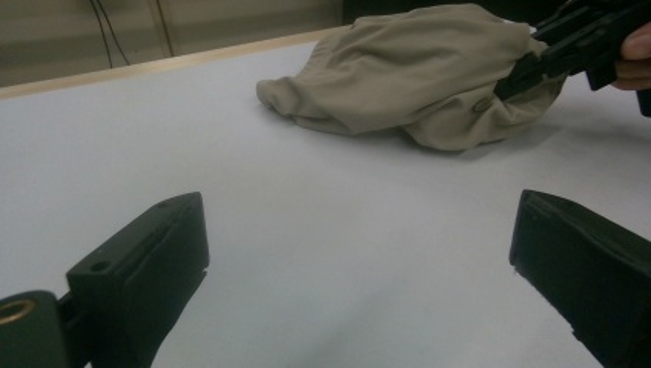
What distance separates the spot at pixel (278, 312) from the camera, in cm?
16.6 cm
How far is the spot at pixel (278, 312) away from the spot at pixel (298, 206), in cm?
7.5 cm
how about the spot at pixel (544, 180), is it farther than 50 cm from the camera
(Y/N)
N
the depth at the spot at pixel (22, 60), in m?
1.085 m
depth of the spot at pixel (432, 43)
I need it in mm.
274 mm
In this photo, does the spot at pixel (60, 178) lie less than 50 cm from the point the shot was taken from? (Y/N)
Y
